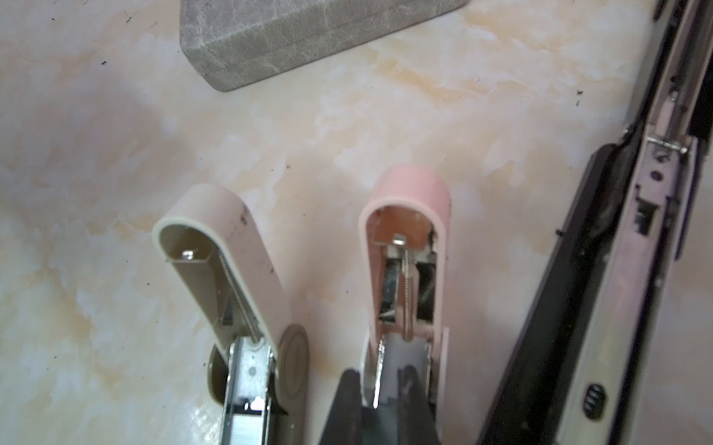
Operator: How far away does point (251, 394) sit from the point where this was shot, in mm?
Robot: 128 mm.
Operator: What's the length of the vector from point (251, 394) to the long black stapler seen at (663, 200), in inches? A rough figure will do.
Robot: 6 in.
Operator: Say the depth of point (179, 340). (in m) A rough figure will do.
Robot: 0.16 m.
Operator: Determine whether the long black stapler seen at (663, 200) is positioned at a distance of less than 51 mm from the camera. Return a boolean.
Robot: False
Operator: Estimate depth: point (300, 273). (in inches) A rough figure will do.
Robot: 6 in.
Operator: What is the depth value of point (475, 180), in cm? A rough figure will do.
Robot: 15 cm.
